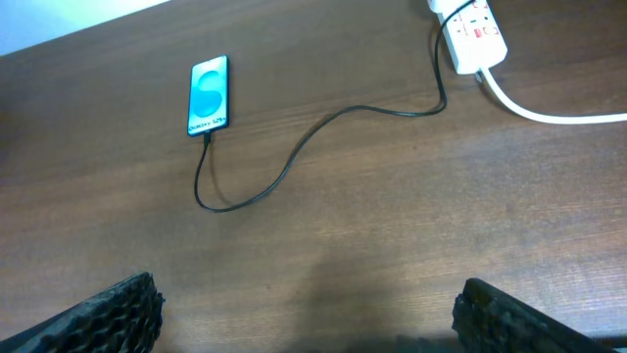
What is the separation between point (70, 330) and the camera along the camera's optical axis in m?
0.062

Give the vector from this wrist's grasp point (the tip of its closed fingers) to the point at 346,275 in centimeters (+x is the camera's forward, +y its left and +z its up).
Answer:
(28.5, -4.3, -8.4)

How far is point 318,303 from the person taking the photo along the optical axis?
37.5cm

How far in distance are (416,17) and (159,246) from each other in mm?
538

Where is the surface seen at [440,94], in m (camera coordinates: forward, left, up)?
(0.444, -0.182, 0.113)

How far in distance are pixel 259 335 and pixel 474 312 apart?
0.346m

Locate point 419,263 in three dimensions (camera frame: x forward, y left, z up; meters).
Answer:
(0.364, -0.125, -0.101)

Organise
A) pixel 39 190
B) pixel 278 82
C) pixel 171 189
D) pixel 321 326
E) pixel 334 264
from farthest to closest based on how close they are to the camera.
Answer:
1. pixel 39 190
2. pixel 278 82
3. pixel 171 189
4. pixel 334 264
5. pixel 321 326

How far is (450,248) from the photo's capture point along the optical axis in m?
0.362

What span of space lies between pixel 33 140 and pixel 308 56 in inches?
23.15

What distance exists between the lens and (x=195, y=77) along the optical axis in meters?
0.580

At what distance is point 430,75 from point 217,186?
1.165 ft

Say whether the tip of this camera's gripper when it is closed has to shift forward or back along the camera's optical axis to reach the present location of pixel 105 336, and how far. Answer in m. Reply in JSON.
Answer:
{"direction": "back", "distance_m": 0.022}

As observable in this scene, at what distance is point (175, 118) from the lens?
56.4 centimetres

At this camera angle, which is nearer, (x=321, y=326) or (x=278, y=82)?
(x=321, y=326)

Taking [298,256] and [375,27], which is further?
[375,27]

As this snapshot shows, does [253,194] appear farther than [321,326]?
Yes

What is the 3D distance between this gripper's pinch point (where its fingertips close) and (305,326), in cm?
30.8

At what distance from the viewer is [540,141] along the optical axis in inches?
15.08

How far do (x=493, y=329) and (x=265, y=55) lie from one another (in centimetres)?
56.7

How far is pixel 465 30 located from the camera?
0.448 m

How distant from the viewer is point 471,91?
434 mm

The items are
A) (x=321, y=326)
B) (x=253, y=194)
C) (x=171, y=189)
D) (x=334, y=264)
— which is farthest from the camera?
(x=171, y=189)

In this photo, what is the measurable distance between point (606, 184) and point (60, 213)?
0.786 meters

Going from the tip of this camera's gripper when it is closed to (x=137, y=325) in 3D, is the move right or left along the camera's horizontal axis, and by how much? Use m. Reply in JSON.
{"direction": "left", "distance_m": 0.047}

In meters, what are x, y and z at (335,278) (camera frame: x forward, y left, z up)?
(0.381, -0.030, -0.124)

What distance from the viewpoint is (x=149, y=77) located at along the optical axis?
631mm
